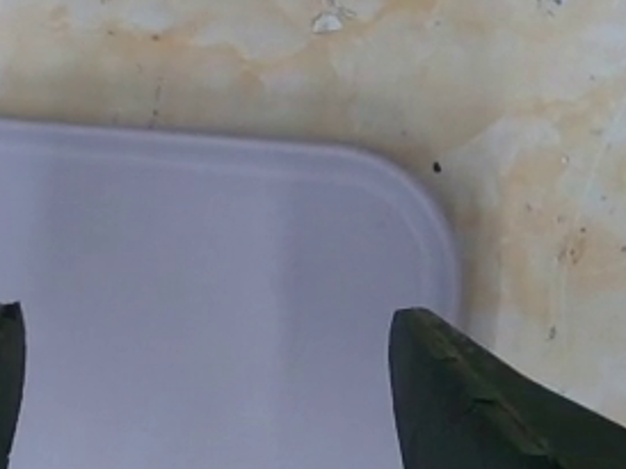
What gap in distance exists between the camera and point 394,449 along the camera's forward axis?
0.240m

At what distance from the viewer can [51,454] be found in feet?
0.866

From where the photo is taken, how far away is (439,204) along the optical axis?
238 millimetres

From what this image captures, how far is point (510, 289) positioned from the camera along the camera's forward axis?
235 millimetres

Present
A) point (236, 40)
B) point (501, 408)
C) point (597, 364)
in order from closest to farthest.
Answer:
1. point (501, 408)
2. point (597, 364)
3. point (236, 40)

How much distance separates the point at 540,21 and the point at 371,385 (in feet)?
0.340

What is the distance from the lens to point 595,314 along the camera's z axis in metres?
0.230

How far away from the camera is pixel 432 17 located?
0.780 ft

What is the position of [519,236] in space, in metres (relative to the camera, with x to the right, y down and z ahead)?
(0.052, 0.000, 0.234)

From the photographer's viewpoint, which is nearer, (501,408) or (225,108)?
(501,408)

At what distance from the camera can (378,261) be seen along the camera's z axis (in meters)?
0.240

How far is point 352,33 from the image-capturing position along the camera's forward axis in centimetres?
24.3

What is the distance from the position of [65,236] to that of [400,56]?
0.362 feet

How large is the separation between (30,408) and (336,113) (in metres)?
0.127

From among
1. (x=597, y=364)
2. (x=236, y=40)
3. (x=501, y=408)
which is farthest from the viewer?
(x=236, y=40)

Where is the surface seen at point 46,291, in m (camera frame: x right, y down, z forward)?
(-0.080, 0.017, 0.263)

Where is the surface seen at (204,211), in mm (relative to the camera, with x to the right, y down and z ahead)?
(-31, -7, 251)

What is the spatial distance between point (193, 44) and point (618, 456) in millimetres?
192

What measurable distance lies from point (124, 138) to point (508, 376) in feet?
0.550

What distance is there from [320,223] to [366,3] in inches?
2.38

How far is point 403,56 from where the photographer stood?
0.240m

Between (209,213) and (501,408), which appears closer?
(501,408)
